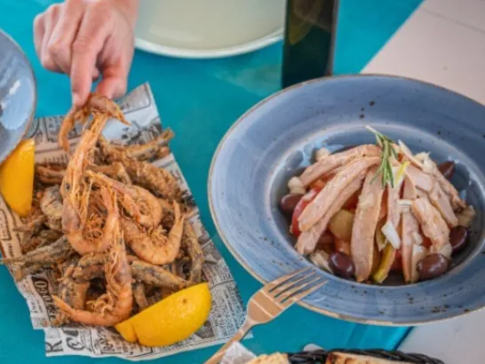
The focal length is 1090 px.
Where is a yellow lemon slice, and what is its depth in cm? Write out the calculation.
Location: (170, 318)
Edge pixels: (124, 338), (211, 298)
Apparent size = √((211 - 124)² + (338 - 298)²) = 96 px
True size ≈ 7.4 cm
Depth = focal length · true size / apparent size = 1090 · 7.4 / 96 = 84.0 cm
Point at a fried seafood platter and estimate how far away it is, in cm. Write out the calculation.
Location: (112, 237)
Edge pixels: (43, 120), (185, 347)
Apparent size = √((185 - 43)² + (347 - 120)²) = 268 px
True size ≈ 22.5 cm
Depth = focal length · true size / apparent size = 1090 · 22.5 / 268 = 91.5 cm
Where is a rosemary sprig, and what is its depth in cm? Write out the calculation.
Location: (385, 158)
Edge pixels: (378, 131), (389, 185)
Apparent size = √((389 - 378)² + (185 - 131)²) = 55 px
True size ≈ 4.6 cm
Depth = focal length · true size / apparent size = 1090 · 4.6 / 55 = 91.2 cm
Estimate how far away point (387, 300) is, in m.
0.85
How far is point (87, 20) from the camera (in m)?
1.02
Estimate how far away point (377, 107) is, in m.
0.98
